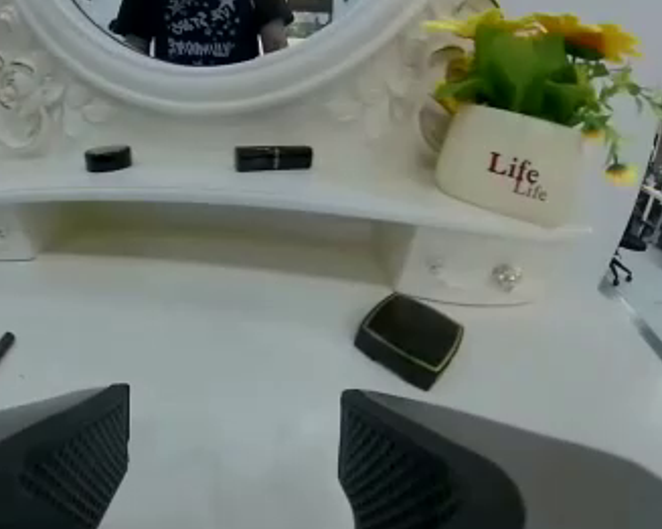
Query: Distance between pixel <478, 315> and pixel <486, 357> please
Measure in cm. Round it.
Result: Straight line: 5 cm.
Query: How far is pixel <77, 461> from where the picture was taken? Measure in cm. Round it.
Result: Estimated at 5 cm.
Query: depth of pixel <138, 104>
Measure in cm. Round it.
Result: Maybe 25 cm.
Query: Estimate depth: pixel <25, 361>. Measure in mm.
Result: It's 141 mm away.
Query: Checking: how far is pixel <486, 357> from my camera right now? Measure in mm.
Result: 240 mm from the camera.
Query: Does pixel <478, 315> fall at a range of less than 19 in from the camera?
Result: Yes
